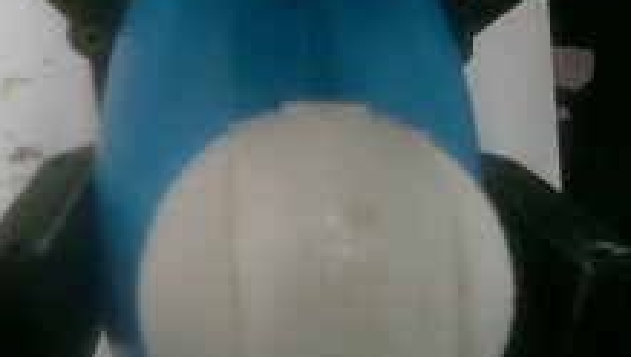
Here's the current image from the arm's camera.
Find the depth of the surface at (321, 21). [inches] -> It's roughly 2.9 inches from the lens.
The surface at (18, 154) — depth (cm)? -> I'd estimate 26.9 centimeters.
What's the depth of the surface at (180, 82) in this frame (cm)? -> Somewhere near 7.4 centimeters.
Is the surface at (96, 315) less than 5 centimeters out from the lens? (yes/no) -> no
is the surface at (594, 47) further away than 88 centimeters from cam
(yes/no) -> no
